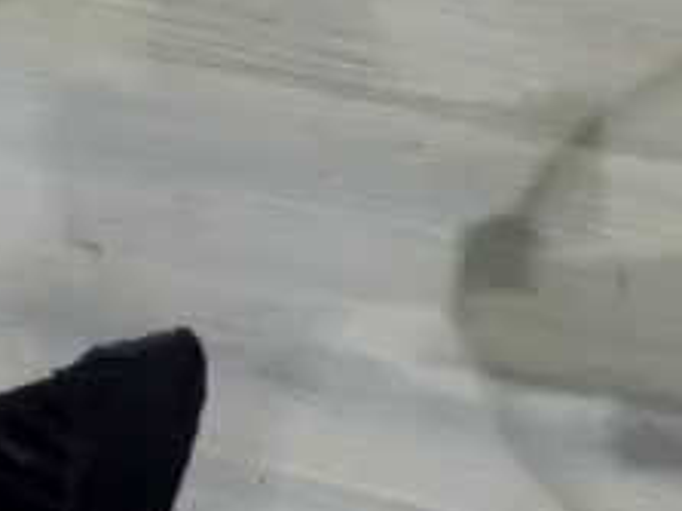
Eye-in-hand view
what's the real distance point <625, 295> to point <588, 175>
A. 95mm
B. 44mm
B

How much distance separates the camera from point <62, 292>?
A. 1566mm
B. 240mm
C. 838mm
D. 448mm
D

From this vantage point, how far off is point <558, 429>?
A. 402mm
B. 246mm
A

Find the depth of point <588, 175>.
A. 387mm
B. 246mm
A

